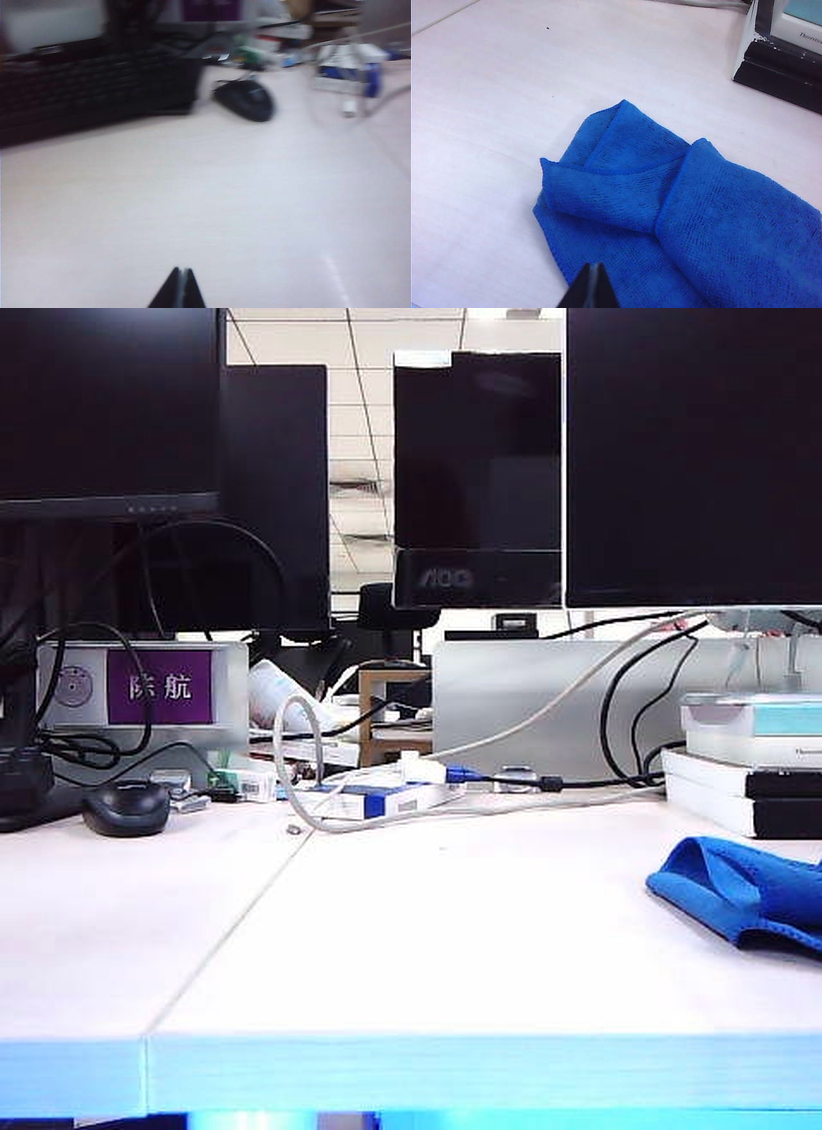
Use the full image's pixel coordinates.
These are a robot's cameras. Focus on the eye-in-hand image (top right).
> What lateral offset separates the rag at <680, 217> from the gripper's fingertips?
4.5cm to the right, roughly.
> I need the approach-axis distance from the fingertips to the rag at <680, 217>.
The rag at <680, 217> is 7.2cm ahead.
